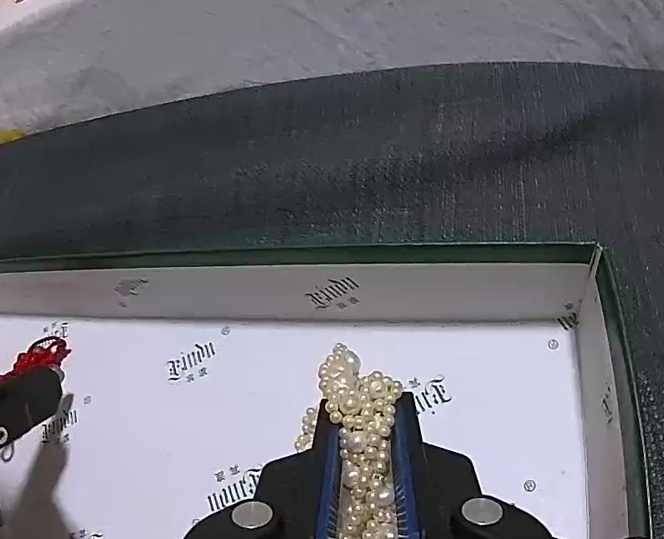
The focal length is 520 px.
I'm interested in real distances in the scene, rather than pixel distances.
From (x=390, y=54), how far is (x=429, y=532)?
259 mm

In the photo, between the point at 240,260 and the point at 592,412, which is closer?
the point at 592,412

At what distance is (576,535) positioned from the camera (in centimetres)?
10.8

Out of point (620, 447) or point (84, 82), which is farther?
point (84, 82)

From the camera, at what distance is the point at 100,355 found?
17.8 cm

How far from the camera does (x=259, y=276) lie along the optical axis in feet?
0.505

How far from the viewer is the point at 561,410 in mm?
130

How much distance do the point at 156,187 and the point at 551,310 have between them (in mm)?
199

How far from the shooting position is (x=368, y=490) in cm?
10.8

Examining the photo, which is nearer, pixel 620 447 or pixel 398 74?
pixel 620 447

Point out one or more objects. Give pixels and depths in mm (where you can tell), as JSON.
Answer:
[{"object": "box", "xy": [617, 361], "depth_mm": 107}, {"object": "bunched pearl strand", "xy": [361, 396]}]

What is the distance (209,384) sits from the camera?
16.0 centimetres

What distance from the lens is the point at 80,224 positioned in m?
0.252

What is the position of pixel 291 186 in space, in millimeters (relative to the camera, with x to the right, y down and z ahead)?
(-18, -38, 230)

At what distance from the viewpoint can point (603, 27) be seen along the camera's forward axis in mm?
231

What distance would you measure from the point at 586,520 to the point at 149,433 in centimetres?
13.3

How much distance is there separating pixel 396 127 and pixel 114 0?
0.220 m

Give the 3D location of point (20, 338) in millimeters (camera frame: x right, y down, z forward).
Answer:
(-137, 29, 193)
